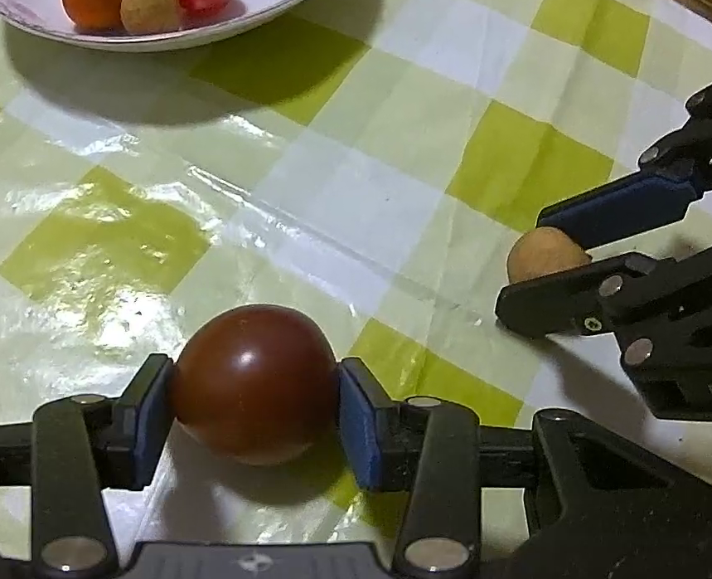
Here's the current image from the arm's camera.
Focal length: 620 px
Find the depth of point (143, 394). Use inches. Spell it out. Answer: Five inches
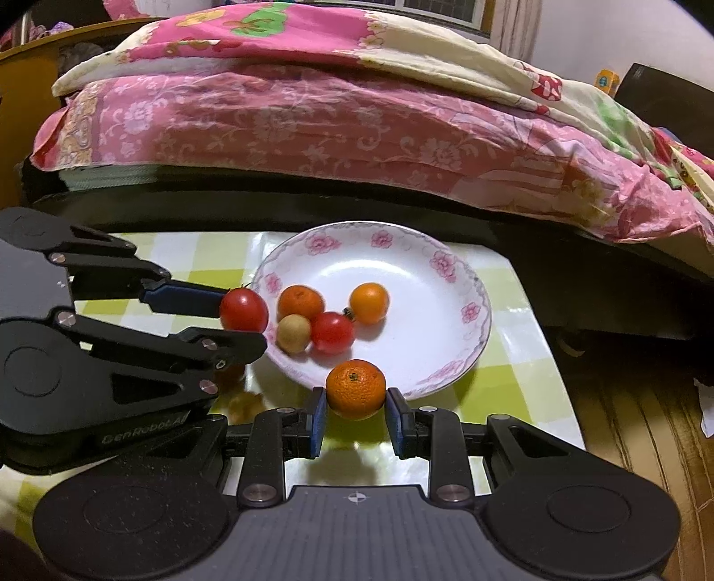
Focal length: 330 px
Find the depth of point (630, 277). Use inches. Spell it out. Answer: Fifteen inches
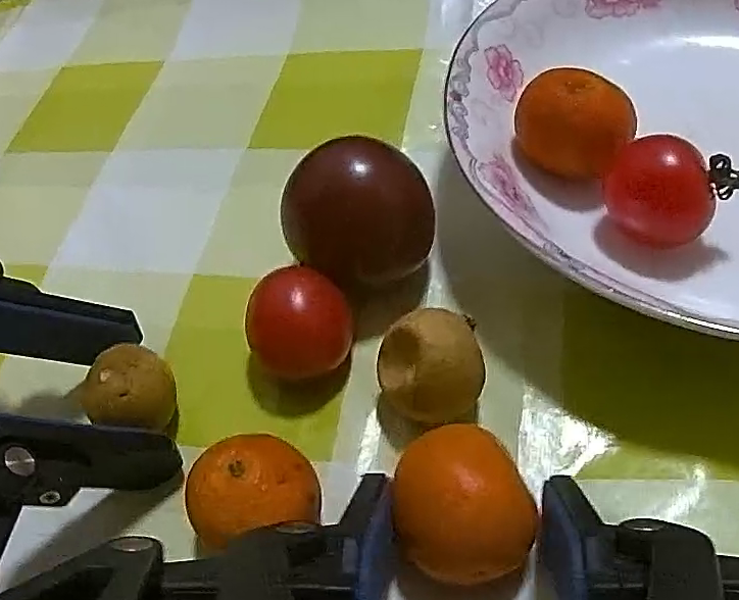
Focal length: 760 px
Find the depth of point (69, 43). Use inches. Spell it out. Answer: Thirteen inches
